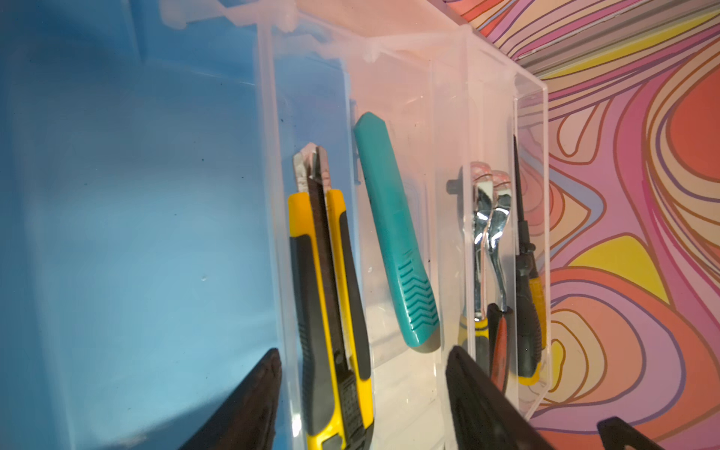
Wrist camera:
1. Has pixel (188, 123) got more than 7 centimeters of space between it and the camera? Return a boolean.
true
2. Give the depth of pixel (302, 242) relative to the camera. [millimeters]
117 millimeters
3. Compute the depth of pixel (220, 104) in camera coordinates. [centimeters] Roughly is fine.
17 centimeters
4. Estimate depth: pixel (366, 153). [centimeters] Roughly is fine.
15 centimeters
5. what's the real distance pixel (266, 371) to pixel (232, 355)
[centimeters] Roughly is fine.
12 centimeters
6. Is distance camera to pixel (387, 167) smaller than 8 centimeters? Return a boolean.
false
